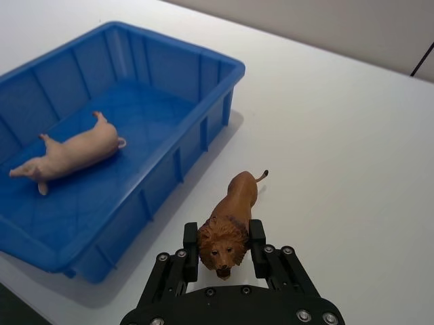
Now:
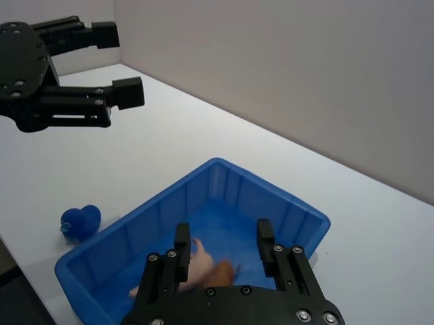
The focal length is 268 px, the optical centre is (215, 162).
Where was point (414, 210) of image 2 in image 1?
[347, 66]
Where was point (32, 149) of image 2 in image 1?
out of view
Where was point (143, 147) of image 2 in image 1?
[38, 41]
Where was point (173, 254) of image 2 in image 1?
on the gripper
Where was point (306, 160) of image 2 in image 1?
[236, 34]
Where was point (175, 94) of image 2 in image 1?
out of view
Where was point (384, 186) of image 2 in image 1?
[319, 49]
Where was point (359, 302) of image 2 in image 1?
[284, 151]
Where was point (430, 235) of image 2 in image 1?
[361, 85]
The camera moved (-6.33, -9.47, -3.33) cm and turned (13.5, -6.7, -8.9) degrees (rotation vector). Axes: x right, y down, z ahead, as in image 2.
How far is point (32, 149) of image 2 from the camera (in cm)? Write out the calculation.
In image 1: out of view, so can't triangulate
Estimated depth ≈ 48.8 cm
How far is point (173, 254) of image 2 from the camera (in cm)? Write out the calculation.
In image 1: it moves with the camera, so can't triangulate
Estimated depth ≈ 14.6 cm
